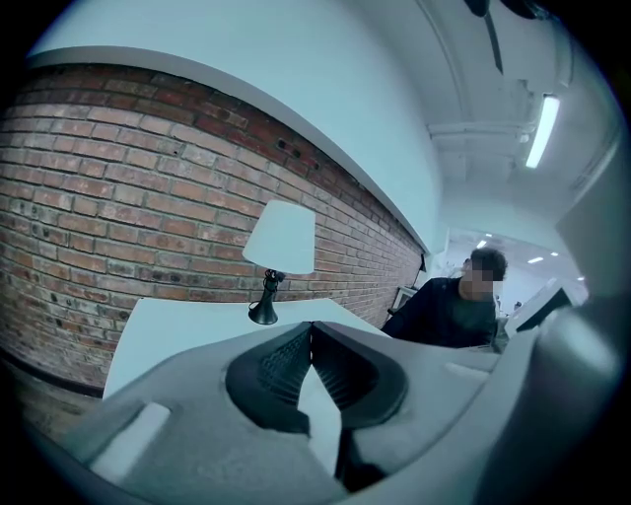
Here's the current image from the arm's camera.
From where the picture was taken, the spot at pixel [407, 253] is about 177.1 centimeters away.
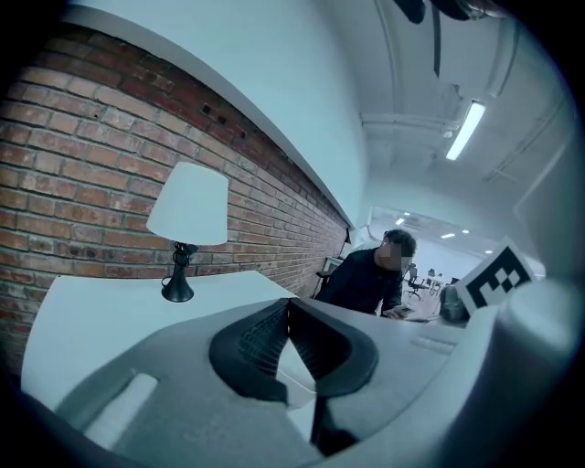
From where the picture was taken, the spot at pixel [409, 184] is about 242.7 centimeters away.
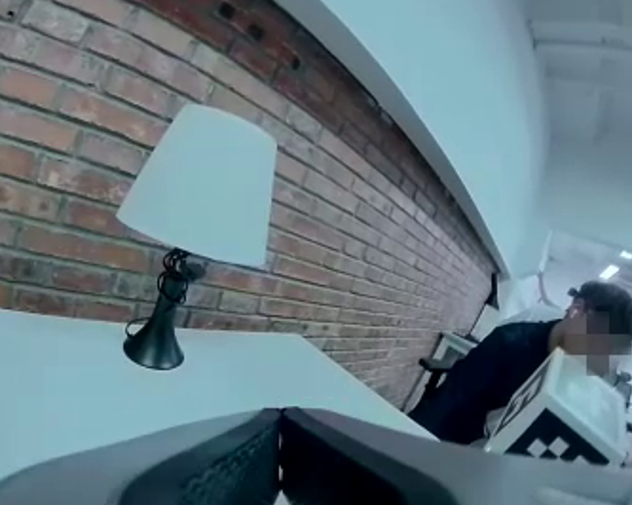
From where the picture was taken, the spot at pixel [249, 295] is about 69.6 centimeters away.
